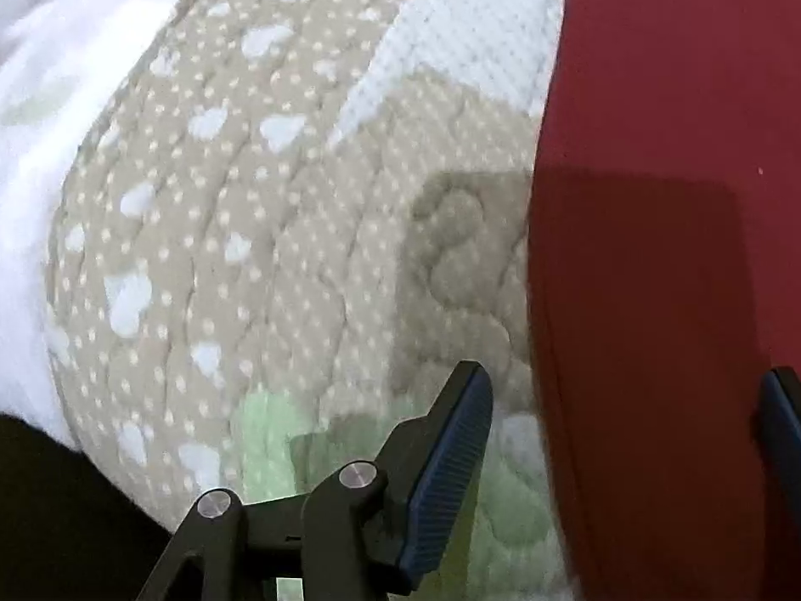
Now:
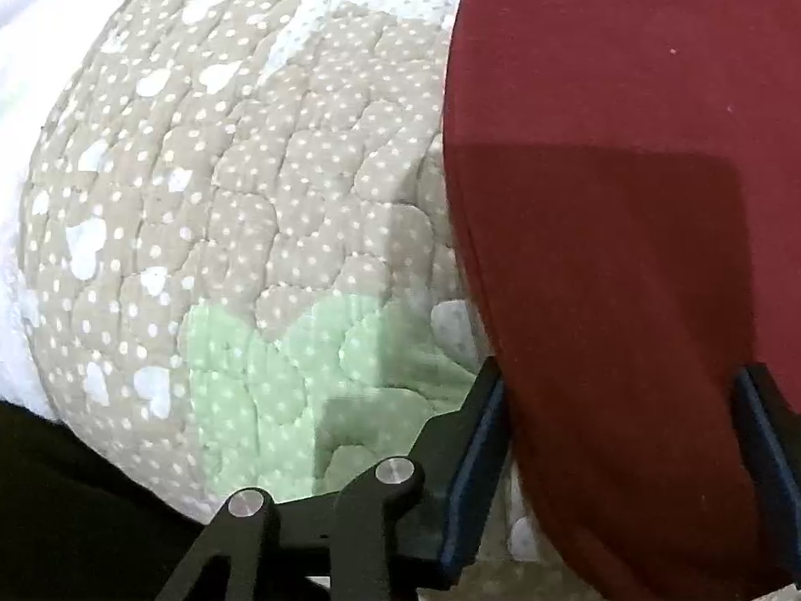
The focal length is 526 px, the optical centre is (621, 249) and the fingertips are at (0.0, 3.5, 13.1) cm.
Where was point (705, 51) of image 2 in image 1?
[777, 146]
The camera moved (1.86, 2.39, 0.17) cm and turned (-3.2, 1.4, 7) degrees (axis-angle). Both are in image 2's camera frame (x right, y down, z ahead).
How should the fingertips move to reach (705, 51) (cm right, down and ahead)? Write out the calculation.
In image 1: (777, 146)
Lens distortion: too large to triangulate
Depth by eye: about 15.7 cm
Right of the camera: about 2.7 cm
Down from the camera: about -6.3 cm
From the fingertips = (right, down, depth) - fingertips = (2.7, -6.3, 15.7) - (0.0, 3.5, 13.1) = (2.7, -9.8, 2.6) cm
Between the fingers? no
